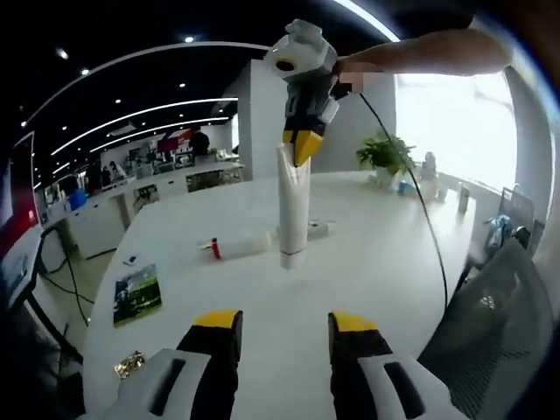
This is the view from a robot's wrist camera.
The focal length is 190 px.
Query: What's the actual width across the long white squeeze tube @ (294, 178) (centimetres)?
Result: The long white squeeze tube @ (294, 178): about 4.1 cm.
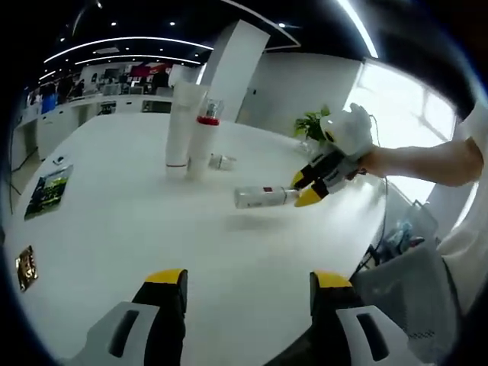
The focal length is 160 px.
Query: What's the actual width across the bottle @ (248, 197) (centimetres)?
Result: The bottle @ (248, 197): about 3.1 cm.
